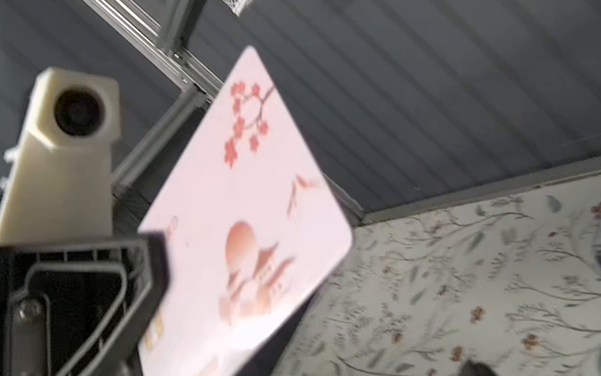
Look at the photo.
**Question:** the depth at the pink card at (252, 245)? (in m) A rough figure will do. Number only.
**Answer:** 0.11

**Question:** From this vantage point, how far off is pixel (307, 14)? (in m) A rough figure will do. Number only.
**Answer:** 0.60

**Question:** distance from the pink card at (252, 245) to pixel (49, 107)? (in m) A rough figure will do. Number only.
**Answer:** 0.14

**Question:** From the camera's point of view, which is nearer: pixel (200, 50) or pixel (548, 93)?
**Answer:** pixel (548, 93)

**Question:** In three-dimensional space, how far apart are pixel (307, 14) and pixel (502, 228)? (in m) A rough figure will do. Number only.
**Answer:** 0.33

**Question:** Which is the closer of the two, pixel (223, 53) or pixel (499, 121)?
**Answer:** pixel (499, 121)

